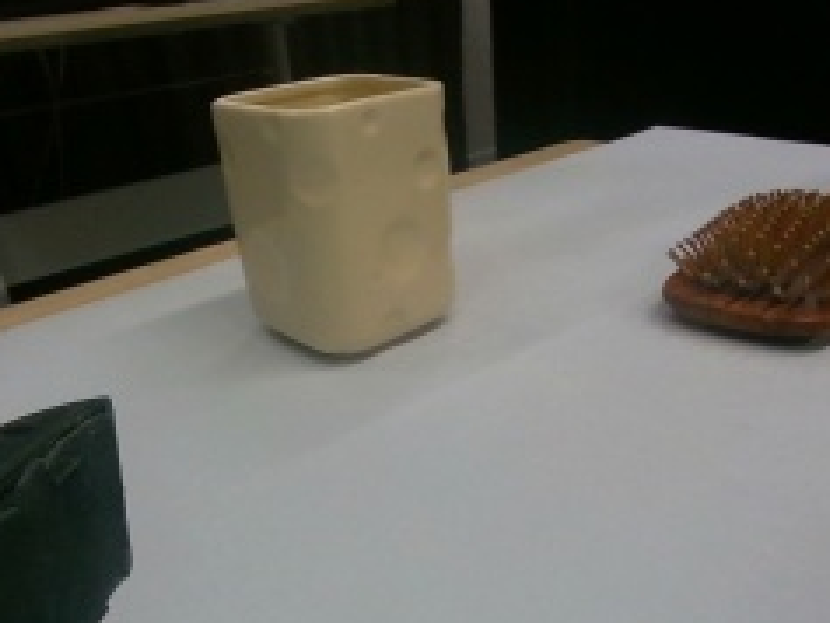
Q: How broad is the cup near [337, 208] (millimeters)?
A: 99 millimeters
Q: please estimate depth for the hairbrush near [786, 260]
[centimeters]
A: 34.2 centimeters
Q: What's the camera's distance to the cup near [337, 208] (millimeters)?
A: 310 millimeters
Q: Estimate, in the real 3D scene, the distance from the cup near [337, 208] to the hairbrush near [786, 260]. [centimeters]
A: 20.1 centimeters
